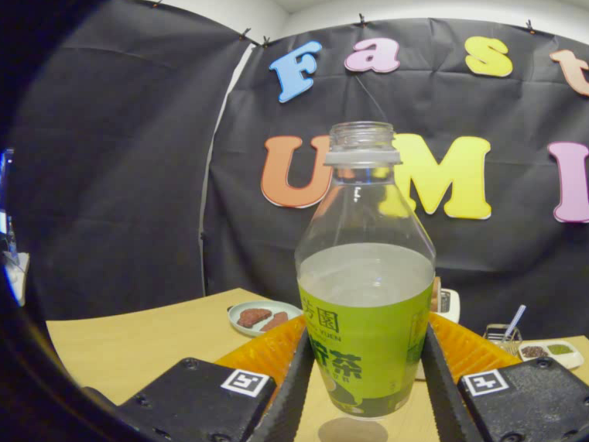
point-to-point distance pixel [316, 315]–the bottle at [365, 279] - 3 cm
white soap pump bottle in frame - no
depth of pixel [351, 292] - 9 cm
